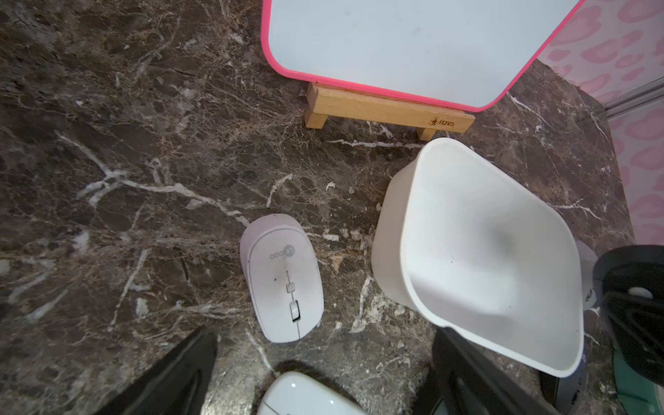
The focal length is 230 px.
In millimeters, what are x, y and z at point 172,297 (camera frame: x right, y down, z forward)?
(-114, 64, 175)

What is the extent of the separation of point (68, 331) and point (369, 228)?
24.3 centimetres

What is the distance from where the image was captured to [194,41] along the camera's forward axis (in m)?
0.223

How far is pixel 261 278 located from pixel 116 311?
0.328ft

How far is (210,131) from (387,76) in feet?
0.556

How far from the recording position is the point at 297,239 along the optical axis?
0.189 m

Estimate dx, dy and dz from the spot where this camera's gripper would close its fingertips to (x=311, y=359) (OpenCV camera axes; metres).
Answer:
(-0.012, 0.074, 0.107)

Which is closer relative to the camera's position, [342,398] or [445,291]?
[342,398]

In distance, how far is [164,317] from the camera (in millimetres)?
171

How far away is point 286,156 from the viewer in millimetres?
233

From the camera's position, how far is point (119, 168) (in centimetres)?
18.0

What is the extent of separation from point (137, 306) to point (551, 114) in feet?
2.254

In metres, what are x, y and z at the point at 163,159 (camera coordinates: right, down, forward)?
(-0.133, -0.037, 0.192)

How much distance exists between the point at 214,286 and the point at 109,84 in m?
0.175

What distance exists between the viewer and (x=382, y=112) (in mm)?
219

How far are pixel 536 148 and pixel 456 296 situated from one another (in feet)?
1.052

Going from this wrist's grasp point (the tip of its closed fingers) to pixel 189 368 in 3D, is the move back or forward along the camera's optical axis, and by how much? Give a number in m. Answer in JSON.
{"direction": "back", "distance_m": 0.021}

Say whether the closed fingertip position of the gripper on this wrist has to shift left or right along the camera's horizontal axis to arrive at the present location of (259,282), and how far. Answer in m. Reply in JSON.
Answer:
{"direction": "left", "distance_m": 0.049}

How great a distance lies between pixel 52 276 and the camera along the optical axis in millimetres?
153

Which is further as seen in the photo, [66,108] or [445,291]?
[445,291]

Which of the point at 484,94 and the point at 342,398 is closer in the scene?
the point at 342,398

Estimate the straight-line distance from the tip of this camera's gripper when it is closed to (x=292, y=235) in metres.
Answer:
0.101

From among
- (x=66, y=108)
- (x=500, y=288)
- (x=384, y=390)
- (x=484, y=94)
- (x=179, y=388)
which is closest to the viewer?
(x=179, y=388)

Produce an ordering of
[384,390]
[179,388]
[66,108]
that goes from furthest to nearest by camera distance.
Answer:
[384,390]
[66,108]
[179,388]

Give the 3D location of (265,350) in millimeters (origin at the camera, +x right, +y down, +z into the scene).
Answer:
(-48, 110, 191)

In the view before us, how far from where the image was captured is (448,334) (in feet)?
0.306

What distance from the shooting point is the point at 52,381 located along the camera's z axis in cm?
14.4
